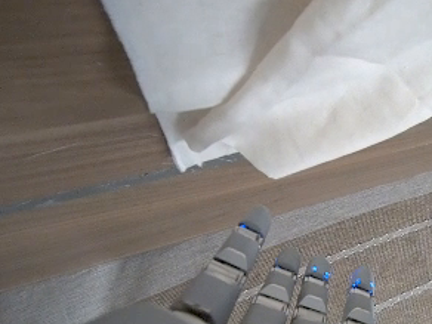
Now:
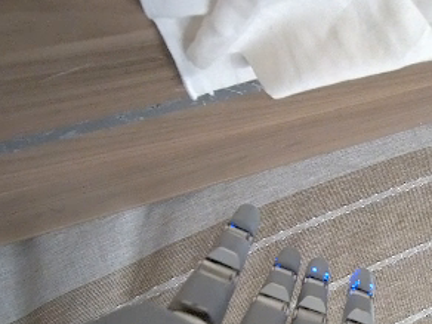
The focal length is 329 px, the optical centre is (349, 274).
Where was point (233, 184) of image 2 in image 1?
[214, 236]
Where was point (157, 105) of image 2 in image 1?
[144, 174]
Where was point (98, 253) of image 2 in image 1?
[65, 310]
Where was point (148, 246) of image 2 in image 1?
[122, 301]
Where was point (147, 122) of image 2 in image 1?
[131, 188]
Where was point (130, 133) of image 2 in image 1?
[113, 199]
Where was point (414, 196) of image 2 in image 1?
[396, 246]
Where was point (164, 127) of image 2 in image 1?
[149, 192]
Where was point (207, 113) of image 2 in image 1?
[194, 179]
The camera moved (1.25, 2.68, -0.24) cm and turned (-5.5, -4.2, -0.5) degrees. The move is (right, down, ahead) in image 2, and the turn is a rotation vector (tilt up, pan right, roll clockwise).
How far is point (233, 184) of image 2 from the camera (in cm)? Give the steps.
Match in image 1: (214, 236)
Lens distortion: small, but non-square pixels can throw off triangulation
Depth by eye ≈ 53.3 cm
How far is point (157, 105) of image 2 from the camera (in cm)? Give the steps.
Match in image 1: (144, 174)
Lens distortion: small, but non-square pixels can throw off triangulation
Depth by eye ≈ 26.7 cm
